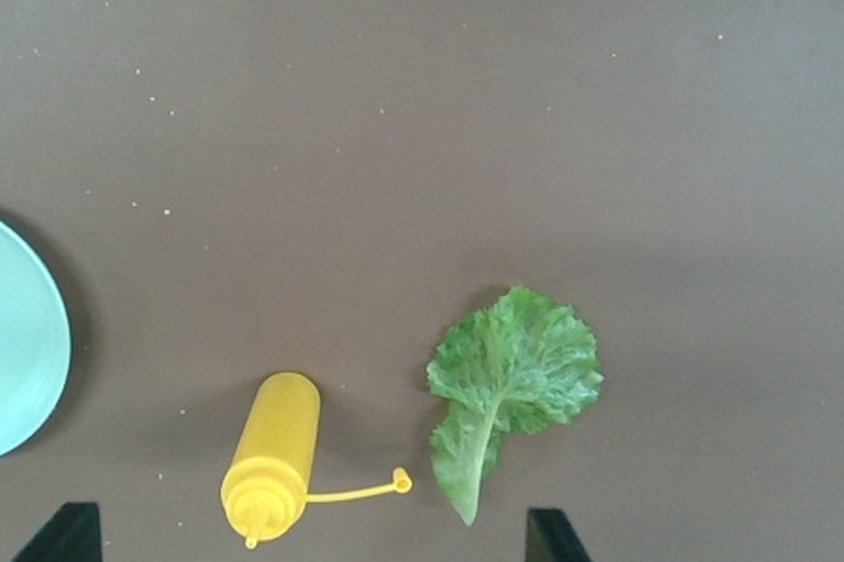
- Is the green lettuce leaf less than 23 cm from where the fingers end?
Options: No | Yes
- No
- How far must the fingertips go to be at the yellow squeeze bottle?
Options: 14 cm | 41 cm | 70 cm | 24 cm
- 24 cm
